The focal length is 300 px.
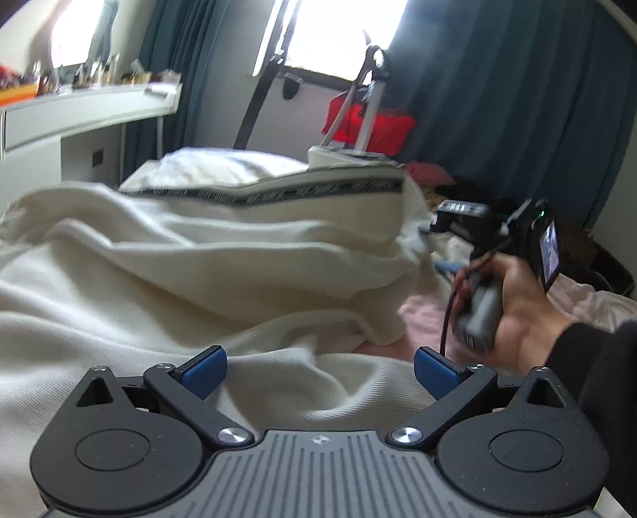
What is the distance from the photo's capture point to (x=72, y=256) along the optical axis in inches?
6.35

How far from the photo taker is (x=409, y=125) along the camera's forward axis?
1088mm

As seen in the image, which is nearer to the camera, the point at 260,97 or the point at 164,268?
the point at 164,268

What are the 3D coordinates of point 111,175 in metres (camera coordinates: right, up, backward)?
(-1.312, 0.651, -1.440)

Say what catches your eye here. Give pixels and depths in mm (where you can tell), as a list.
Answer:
- pale pink rumpled bedsheet (422, 319): 323 mm
- black lettered band (257, 197)

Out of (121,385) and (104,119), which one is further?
(104,119)

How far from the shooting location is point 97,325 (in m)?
0.139

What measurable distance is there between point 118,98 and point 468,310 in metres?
1.365

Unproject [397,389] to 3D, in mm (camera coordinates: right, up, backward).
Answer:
(47, -68, -172)

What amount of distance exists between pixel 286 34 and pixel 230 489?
1941 millimetres

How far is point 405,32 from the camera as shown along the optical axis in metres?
1.084

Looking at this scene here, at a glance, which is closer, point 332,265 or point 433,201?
point 332,265

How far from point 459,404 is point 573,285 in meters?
0.747

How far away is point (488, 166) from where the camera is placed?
1.405 meters

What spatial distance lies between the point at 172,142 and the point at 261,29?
84.5 cm

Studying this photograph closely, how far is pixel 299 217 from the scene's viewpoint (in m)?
0.290

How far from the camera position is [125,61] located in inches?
41.80

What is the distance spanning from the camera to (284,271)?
22.0 centimetres
